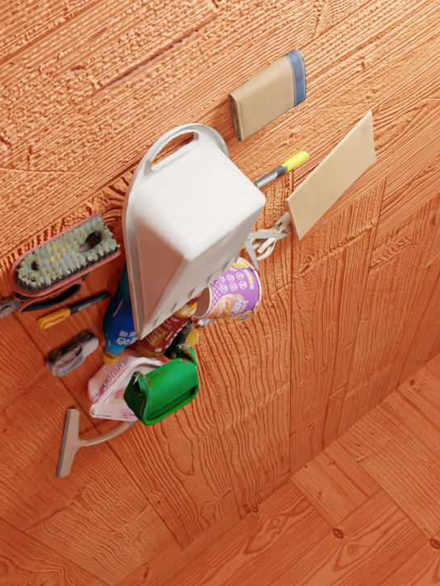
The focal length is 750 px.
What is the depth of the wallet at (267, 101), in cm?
100.8
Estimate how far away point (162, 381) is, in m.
1.232
